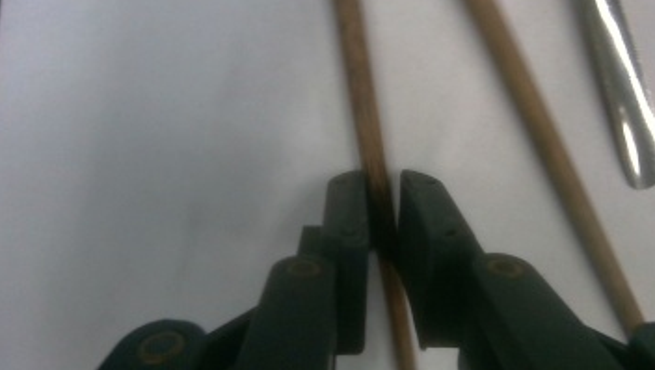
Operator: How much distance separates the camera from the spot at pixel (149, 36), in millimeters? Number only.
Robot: 101
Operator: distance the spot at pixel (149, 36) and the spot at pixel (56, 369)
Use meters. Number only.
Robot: 0.101
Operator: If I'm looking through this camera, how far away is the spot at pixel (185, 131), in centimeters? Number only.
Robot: 10.6
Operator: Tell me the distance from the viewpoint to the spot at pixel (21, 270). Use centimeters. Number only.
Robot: 11.6
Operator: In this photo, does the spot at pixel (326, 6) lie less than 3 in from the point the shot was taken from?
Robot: nope
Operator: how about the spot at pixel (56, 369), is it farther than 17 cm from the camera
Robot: nope
